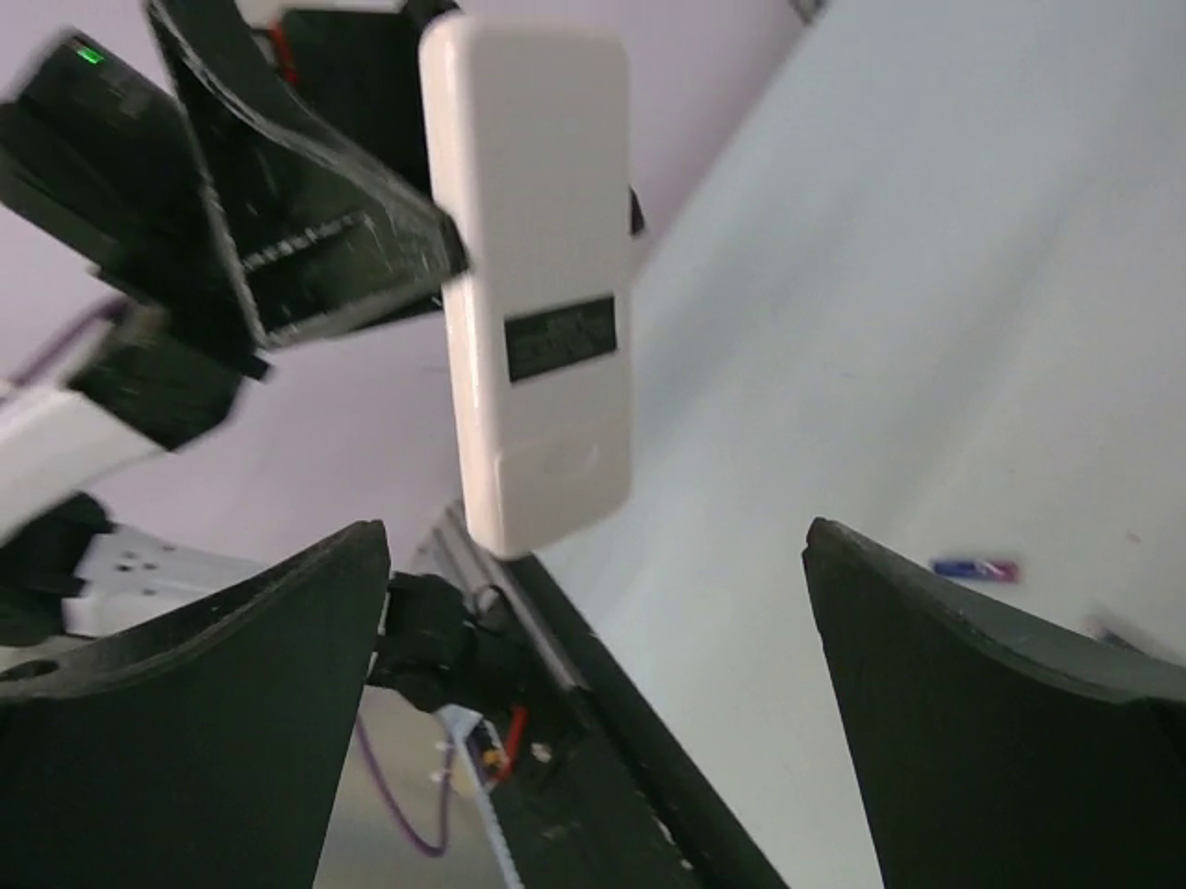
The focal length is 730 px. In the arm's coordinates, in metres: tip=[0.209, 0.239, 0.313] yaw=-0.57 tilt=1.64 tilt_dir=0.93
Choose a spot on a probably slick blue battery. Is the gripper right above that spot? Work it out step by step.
Probably slick blue battery: at (990, 569)
Where the gripper would land: (1098, 845)
Gap right in the image ≈ 0.011 m (measured parallel to the ground, though from here the point appears left of the landing spot)
Gap up in the image ≈ 0.128 m
Image right, in the arm's axes = (cos(yaw), sin(yaw)) = (cos(-0.57), sin(-0.57)) = (0.842, -0.540)
Image up, in the arm's axes = (-sin(yaw), cos(yaw)) = (0.540, 0.842)
Move = gap right × image right + gap up × image up = 0.011 × (0.842, -0.540) + 0.128 × (0.540, 0.842) = (0.078, 0.102) m
Goal = tip + move = (0.209, 0.239) + (0.078, 0.102) = (0.287, 0.341) m
Distance to move = √(0.078² + 0.102²) = 0.128 m
Lined up (within 0.02 m)? 0.128 ≥ 0.02, so no
